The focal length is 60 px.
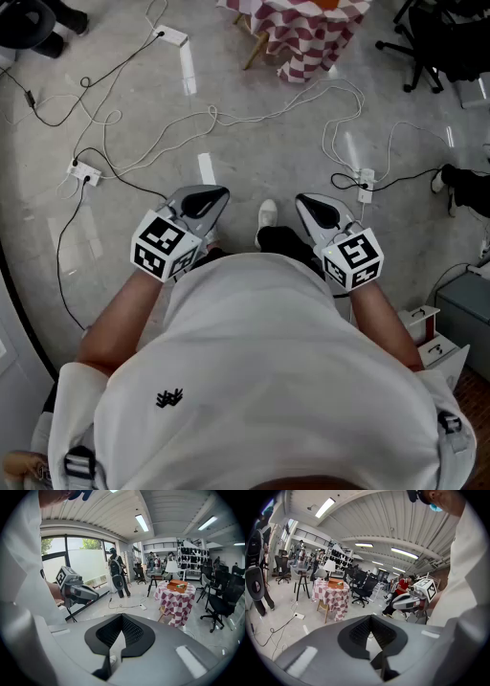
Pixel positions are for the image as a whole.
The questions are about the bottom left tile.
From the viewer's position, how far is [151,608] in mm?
1314

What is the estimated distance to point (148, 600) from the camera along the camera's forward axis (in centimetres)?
161.9

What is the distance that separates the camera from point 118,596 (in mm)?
2185

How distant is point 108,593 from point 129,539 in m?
3.84

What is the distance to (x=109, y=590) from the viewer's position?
2.54 meters

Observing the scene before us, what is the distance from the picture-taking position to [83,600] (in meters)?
0.22

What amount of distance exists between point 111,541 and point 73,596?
3.64 m

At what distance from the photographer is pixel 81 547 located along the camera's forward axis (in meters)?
1.68

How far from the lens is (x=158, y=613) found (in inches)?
43.85

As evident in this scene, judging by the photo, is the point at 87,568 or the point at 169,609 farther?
the point at 87,568

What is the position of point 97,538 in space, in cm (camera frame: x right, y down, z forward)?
(-116.2, -217.8, 207.0)

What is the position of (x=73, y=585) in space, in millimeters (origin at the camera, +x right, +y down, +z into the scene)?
(-196, -1, 185)

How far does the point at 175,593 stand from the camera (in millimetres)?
549

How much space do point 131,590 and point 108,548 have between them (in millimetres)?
2490

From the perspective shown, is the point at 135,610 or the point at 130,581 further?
the point at 130,581

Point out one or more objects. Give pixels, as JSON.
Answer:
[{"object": "box", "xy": [178, 584]}]

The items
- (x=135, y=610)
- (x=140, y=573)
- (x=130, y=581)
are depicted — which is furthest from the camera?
(x=130, y=581)

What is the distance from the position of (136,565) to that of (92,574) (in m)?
2.00
